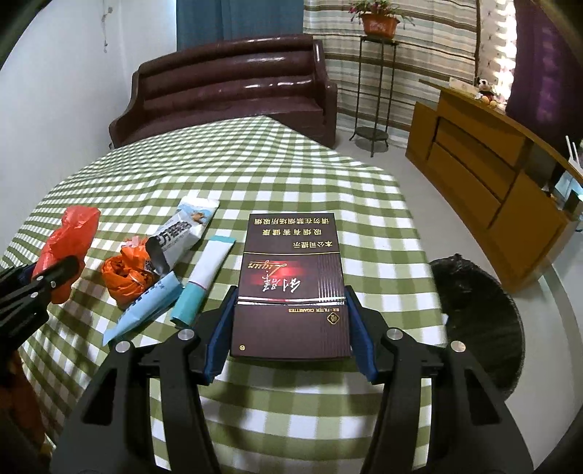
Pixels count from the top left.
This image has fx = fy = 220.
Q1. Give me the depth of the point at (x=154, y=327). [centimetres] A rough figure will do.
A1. 13 centimetres

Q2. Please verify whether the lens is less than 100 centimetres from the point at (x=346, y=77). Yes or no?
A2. no

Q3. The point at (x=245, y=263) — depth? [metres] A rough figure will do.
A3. 0.12 metres

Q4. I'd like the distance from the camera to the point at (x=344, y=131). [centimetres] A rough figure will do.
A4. 196 centimetres

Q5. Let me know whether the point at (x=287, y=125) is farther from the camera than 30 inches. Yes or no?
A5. yes

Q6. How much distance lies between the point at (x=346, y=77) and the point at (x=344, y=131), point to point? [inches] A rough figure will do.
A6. 22 inches

